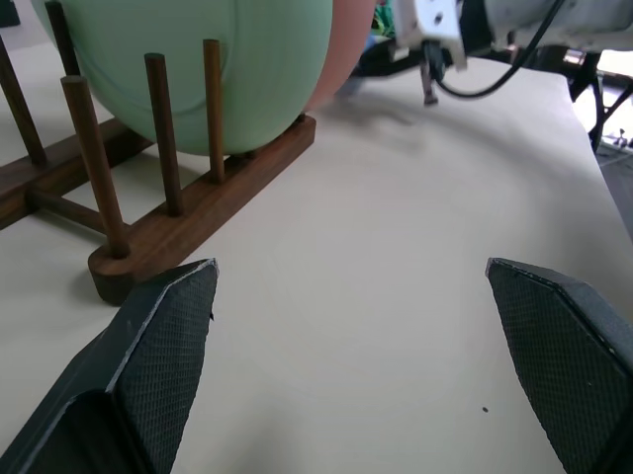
Could you estimate how far point column 63, row 189 is from the camera (millimetres)? Digits only.
Answer:
240
Where along the depth axis is point column 190, row 393, counting from the camera (millimetres)? Digits only.
Answer:
81
Let me check the distance from point column 310, row 173 to point column 190, row 393. Report lengths in millimetres. Digits only.
Answer:
229
Give me the depth of point column 338, row 419. Report lengths in millimetres. Digits only.
Answer:
147
Please tell me whether point column 262, row 73 or point column 310, row 173 is farther from the camera.
Answer:
point column 310, row 173
Please compare point column 493, row 262 and point column 306, row 451 and say which is nearer to the camera.
Answer:
point column 493, row 262
